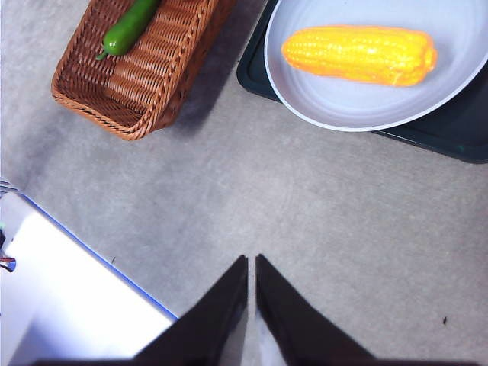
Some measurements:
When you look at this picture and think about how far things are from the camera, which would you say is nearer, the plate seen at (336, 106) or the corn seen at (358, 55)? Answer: The corn.
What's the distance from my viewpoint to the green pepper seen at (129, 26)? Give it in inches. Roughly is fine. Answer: About 17 in.
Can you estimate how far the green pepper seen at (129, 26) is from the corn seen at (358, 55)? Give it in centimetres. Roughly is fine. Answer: About 31 cm.
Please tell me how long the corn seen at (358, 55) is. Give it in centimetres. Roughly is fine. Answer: About 14 cm.
